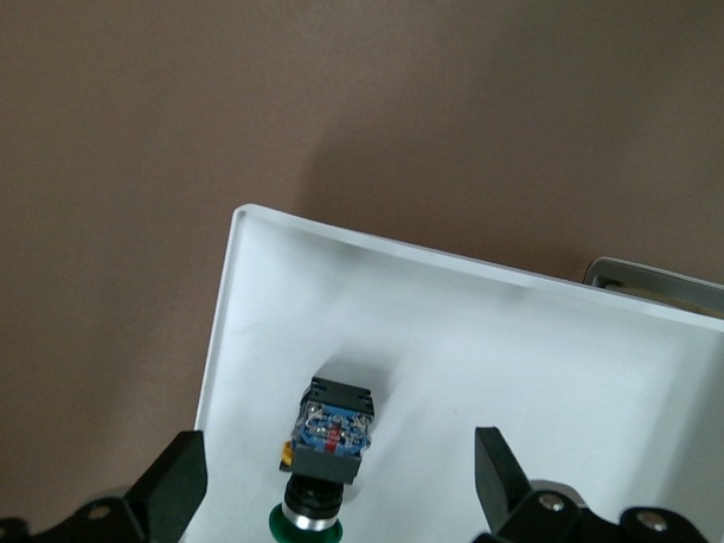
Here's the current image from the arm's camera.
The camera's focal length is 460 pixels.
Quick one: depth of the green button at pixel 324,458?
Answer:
221 mm
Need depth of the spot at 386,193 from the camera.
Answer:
298 mm
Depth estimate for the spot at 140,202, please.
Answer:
291 mm
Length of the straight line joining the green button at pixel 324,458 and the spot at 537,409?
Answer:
120 mm
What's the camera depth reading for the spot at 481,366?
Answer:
245 mm
